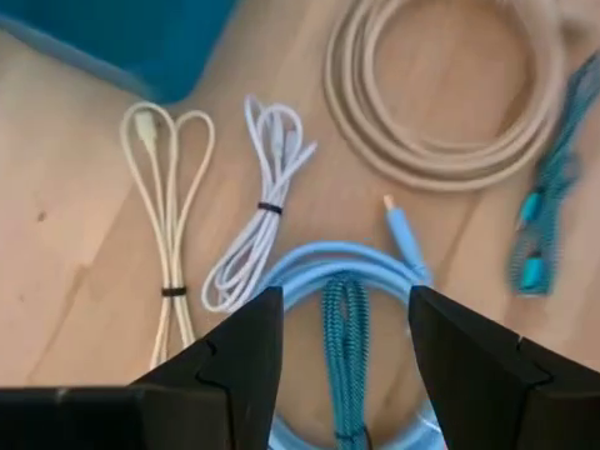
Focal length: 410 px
Aligning the claw with the blue bin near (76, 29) in the gripper's own frame takes 13.4 centimetres left and 8.3 centimetres up.
The approach depth from the fingertips to the blue bin is about 14.2 centimetres.
